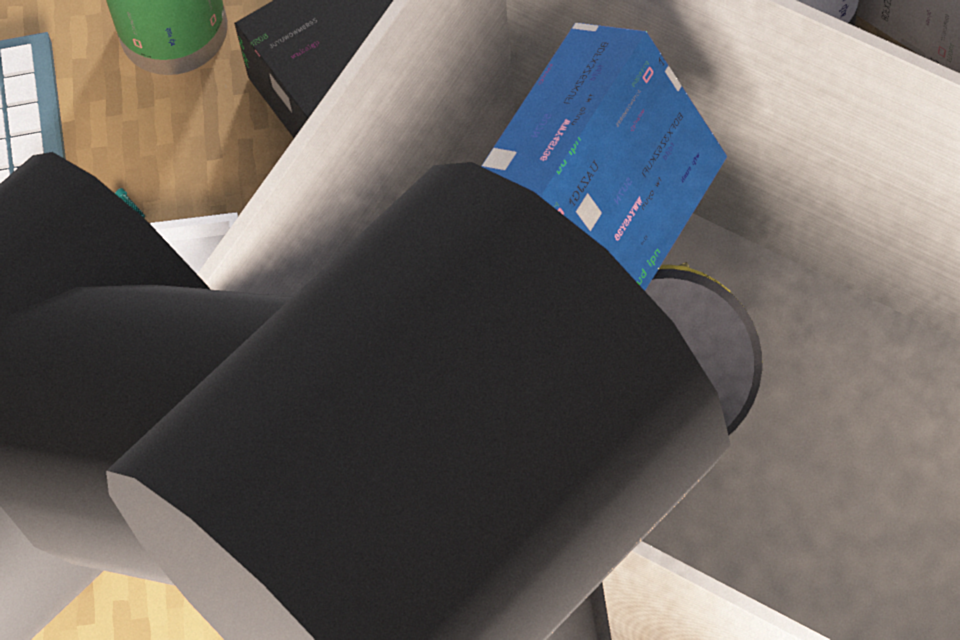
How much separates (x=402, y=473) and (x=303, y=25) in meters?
0.813

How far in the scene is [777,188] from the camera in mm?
1227

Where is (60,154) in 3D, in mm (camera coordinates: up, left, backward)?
(87, 221, -1323)

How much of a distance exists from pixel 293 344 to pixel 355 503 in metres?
0.043

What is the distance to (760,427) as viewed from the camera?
1.239 metres

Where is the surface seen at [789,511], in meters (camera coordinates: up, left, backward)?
(-0.093, -0.150, -1.218)

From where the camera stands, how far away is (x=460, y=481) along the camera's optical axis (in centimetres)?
51.6

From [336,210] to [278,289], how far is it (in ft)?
0.159

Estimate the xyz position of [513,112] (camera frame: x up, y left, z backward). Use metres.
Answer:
(0.108, -0.017, -1.308)

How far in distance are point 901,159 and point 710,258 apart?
164 millimetres

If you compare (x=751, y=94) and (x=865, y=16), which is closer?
(x=751, y=94)

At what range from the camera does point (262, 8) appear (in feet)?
4.290

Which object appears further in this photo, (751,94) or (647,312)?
(751,94)

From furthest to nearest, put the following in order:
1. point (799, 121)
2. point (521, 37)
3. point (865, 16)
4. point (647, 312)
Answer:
point (865, 16) > point (521, 37) > point (799, 121) > point (647, 312)

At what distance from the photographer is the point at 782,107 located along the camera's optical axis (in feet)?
3.812

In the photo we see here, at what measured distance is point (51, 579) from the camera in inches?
25.13

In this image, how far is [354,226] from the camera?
3.850 feet

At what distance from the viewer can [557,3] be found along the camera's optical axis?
1.195m

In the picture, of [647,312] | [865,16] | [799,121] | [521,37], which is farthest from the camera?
[865,16]

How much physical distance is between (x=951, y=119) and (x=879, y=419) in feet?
0.650

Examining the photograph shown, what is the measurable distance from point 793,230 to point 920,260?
2.87 inches

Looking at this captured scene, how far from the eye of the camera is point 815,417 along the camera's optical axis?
1.240 m

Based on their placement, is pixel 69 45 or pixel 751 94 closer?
pixel 751 94
